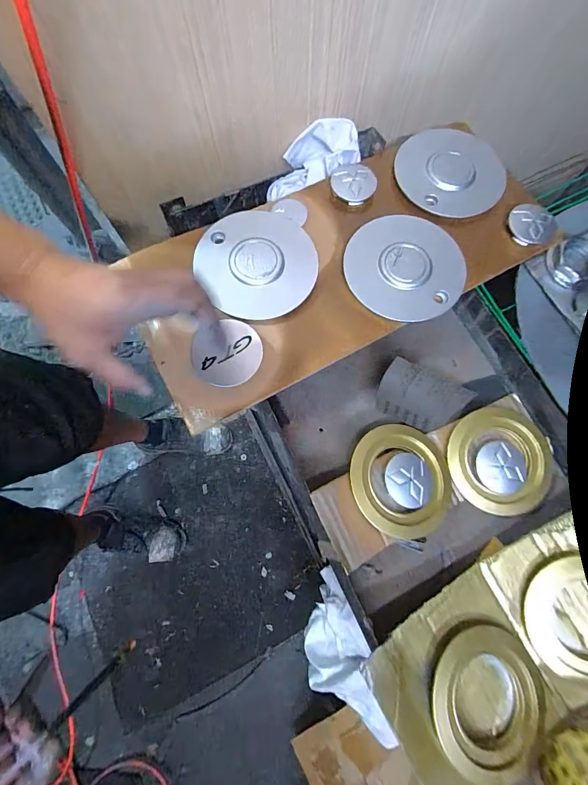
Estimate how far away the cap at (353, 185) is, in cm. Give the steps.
Edge pixels: (329, 183), (377, 183)
Real size ~ 6.2 cm
Size in pixels = 377 - 329 = 48 px
Focal length ~ 360 px
Depth = focal length * real size / size in pixels = 360 * 6.2 / 48 = 46.5 cm
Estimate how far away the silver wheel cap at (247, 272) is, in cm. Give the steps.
Edge pixels: (192, 266), (319, 266)
Real size ~ 14.9 cm
Size in pixels = 319 - 192 = 127 px
Depth = focal length * real size / size in pixels = 360 * 14.9 / 127 = 42.2 cm
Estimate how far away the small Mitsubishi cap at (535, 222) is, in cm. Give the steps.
Edge pixels: (507, 225), (557, 225)
Real size ~ 6.3 cm
Size in pixels = 557 - 507 = 50 px
Depth = focal length * real size / size in pixels = 360 * 6.3 / 50 = 45.4 cm
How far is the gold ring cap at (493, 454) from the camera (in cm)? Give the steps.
Edge pixels: (499, 406), (499, 516)
Real size ~ 12.8 cm
Size in pixels = 516 - 406 = 110 px
Depth = focal length * real size / size in pixels = 360 * 12.8 / 110 = 41.9 cm
